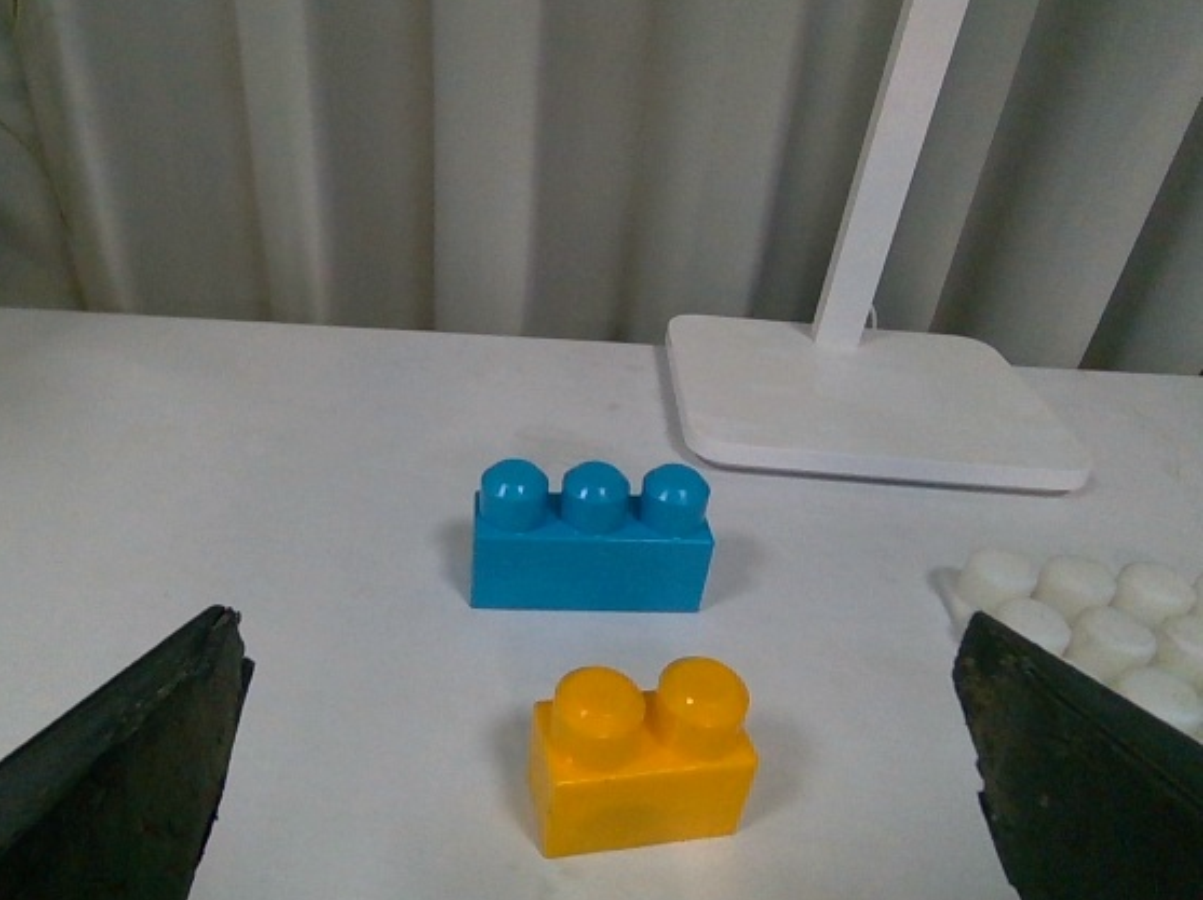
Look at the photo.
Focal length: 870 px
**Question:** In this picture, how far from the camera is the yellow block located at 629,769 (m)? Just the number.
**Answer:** 0.248

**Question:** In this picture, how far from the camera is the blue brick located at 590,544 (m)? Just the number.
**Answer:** 0.339

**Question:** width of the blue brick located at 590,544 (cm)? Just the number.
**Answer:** 6.2

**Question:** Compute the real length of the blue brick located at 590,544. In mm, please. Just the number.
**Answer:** 95

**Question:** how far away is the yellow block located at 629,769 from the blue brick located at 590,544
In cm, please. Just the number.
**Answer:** 10.8

